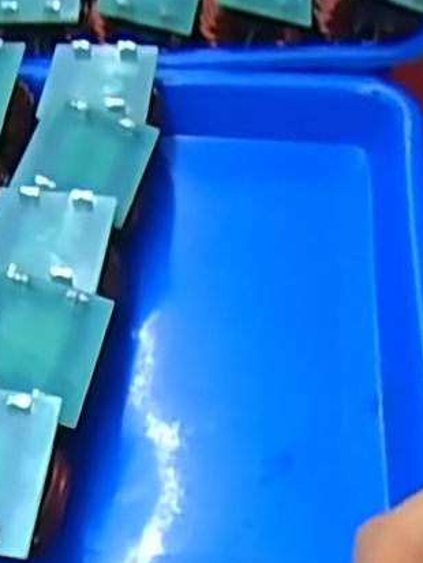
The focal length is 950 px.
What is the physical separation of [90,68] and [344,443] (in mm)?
189

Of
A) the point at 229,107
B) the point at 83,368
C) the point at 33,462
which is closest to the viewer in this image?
the point at 33,462

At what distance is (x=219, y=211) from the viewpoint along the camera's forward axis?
0.404 m

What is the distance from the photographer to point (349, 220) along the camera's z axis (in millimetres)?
403

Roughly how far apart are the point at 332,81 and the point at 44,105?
13.1 centimetres

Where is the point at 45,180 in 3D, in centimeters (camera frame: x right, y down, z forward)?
(-6.1, -3.7, 34.5)

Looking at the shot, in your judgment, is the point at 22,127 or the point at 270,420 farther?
the point at 22,127

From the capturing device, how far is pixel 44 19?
43.4 centimetres

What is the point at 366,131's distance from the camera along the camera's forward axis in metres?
0.418

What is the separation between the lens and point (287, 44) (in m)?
0.436

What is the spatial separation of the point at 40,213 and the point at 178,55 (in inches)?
4.92

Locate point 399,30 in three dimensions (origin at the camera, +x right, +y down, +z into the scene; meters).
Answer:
(0.089, -0.120, 0.455)

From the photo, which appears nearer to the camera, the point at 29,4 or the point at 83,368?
the point at 83,368

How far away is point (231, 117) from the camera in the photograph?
0.426m

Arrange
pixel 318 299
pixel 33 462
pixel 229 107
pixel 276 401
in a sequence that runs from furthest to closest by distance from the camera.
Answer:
pixel 229 107 → pixel 318 299 → pixel 276 401 → pixel 33 462

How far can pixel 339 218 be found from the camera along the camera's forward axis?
0.403m

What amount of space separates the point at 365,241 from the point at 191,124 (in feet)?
0.314

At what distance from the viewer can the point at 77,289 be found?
1.028 ft

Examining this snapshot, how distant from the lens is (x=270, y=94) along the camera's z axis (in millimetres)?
421

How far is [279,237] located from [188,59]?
9.7 centimetres

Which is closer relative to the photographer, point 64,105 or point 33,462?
point 33,462

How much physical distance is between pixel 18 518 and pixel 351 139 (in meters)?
0.237

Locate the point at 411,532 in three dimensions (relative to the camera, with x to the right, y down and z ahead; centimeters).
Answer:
(3.6, 4.5, 17.8)
